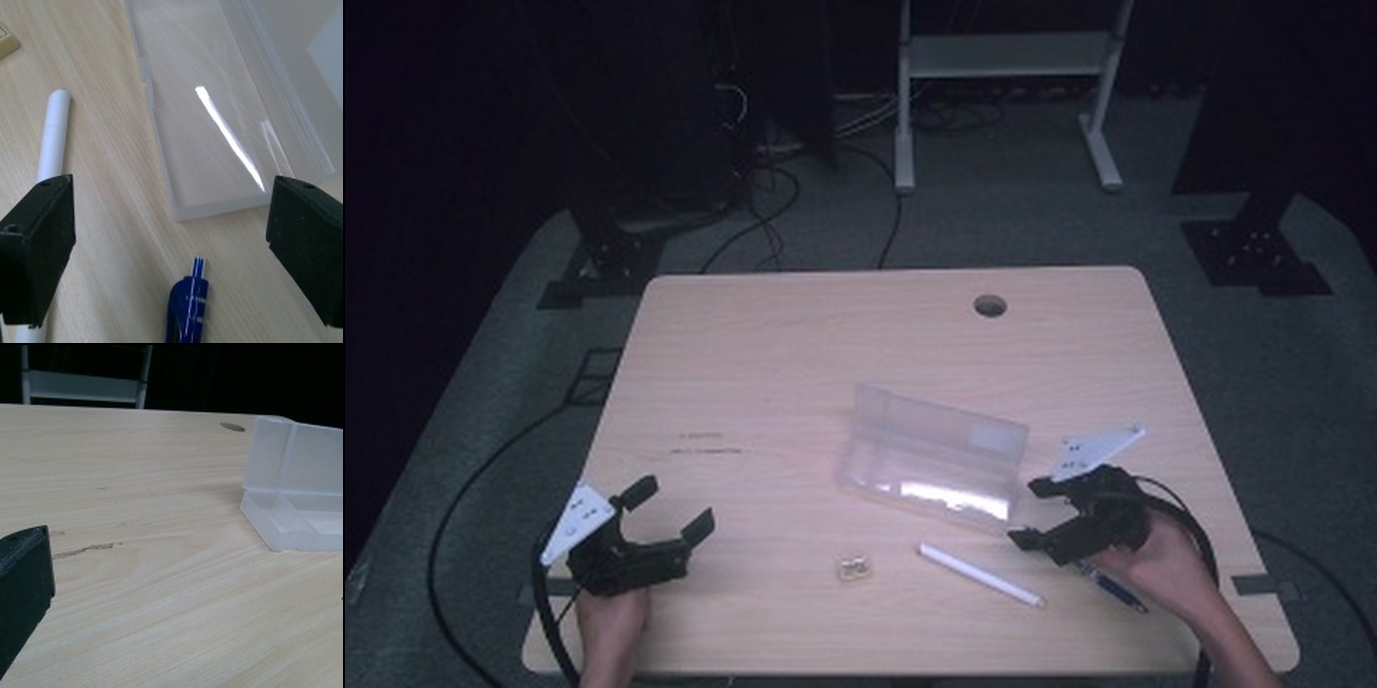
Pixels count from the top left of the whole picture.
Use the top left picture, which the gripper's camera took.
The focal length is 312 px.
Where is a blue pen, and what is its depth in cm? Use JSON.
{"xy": [187, 300], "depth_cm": 13.3}
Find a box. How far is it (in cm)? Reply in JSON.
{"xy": [210, 108], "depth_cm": 18.6}
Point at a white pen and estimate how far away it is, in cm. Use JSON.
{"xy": [51, 143], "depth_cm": 17.1}
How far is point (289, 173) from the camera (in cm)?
16.4
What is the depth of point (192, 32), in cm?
21.3
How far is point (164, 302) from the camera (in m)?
0.14
